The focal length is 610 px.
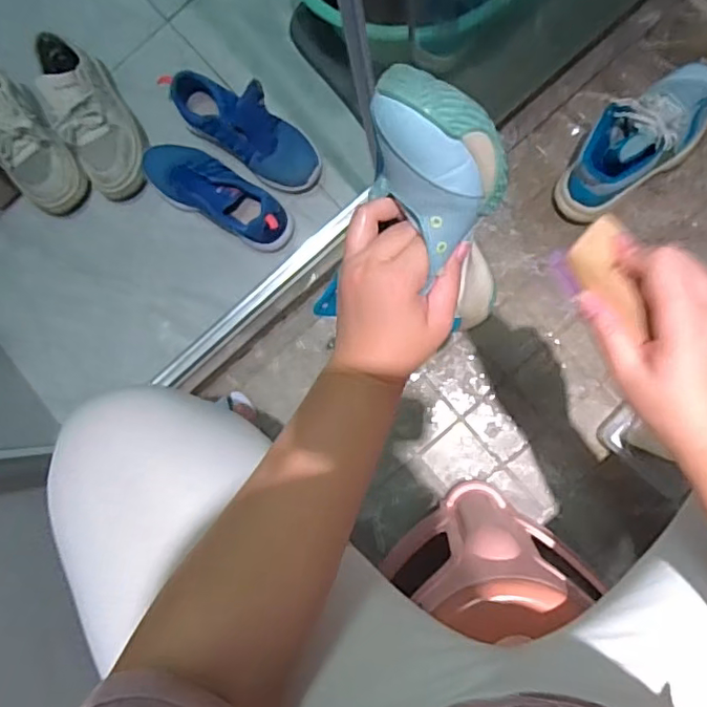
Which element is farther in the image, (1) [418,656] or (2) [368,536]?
(2) [368,536]

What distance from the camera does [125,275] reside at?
1.04 metres

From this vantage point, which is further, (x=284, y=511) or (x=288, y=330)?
(x=288, y=330)

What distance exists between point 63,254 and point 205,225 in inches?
9.95

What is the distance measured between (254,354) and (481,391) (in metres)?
0.38

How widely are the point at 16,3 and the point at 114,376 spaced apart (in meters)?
0.72

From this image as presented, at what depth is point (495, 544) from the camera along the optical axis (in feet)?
2.20

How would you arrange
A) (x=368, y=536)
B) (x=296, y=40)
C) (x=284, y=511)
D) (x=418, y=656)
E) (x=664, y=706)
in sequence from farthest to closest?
(x=296, y=40)
(x=368, y=536)
(x=418, y=656)
(x=664, y=706)
(x=284, y=511)

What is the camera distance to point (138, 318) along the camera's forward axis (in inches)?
40.46

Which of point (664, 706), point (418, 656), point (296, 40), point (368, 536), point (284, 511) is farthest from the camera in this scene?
point (296, 40)

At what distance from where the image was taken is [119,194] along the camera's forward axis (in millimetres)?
1013

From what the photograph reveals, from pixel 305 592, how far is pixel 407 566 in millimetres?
420

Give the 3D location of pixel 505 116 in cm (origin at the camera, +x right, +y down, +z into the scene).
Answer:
(24.8, -38.7, 99.1)

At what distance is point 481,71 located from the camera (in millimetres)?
976

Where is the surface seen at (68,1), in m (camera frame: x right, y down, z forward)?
(-0.517, -0.639, 1.100)

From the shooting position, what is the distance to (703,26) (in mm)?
964

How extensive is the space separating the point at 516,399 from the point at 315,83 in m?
0.62

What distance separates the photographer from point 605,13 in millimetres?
977

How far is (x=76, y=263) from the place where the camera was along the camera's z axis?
3.413ft

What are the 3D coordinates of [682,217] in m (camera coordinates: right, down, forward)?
(0.503, -0.208, 0.926)

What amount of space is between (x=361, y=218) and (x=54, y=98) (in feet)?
2.57

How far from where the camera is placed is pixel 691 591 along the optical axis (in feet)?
1.49

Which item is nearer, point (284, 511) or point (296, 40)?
point (284, 511)
